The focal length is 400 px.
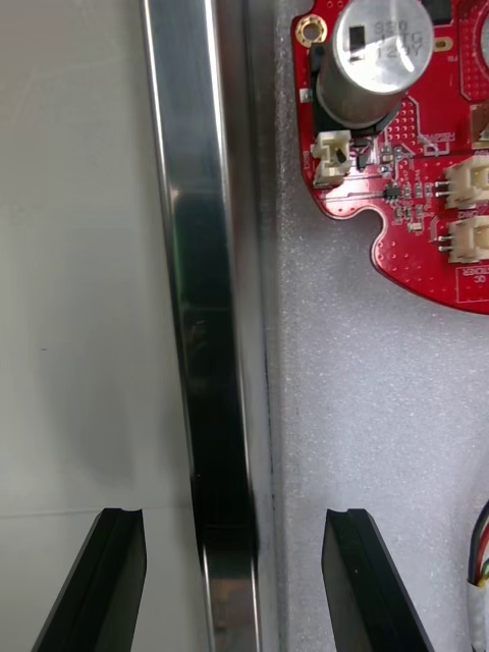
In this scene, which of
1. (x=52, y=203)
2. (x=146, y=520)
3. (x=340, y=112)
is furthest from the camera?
(x=146, y=520)

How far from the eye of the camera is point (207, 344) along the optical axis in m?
0.071

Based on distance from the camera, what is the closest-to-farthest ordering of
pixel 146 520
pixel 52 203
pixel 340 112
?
pixel 340 112 → pixel 52 203 → pixel 146 520

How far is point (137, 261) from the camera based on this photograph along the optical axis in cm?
9.8

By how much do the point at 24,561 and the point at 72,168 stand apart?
0.114 metres

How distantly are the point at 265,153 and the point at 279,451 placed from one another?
7.5 centimetres

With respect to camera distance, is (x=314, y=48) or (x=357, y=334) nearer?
(x=314, y=48)

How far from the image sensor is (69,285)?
0.327 ft

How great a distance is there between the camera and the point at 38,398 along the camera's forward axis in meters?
0.107

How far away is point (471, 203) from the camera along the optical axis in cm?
7.5

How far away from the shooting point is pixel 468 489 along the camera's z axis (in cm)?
10.7

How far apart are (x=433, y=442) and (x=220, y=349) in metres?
0.069

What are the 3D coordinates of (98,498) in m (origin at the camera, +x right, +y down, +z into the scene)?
(-0.039, 0.049, 0.113)

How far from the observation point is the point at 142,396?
107mm

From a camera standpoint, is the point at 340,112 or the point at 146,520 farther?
the point at 146,520

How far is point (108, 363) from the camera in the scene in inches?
4.11

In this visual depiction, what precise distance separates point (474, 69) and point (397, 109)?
0.017m

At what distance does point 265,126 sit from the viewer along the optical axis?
0.091m

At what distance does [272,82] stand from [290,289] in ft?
0.153

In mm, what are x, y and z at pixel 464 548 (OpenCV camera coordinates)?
(64, 63, 112)

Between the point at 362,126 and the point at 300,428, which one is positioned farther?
the point at 300,428

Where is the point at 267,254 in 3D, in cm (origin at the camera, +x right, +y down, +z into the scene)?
(0.8, -1.7, 9.6)
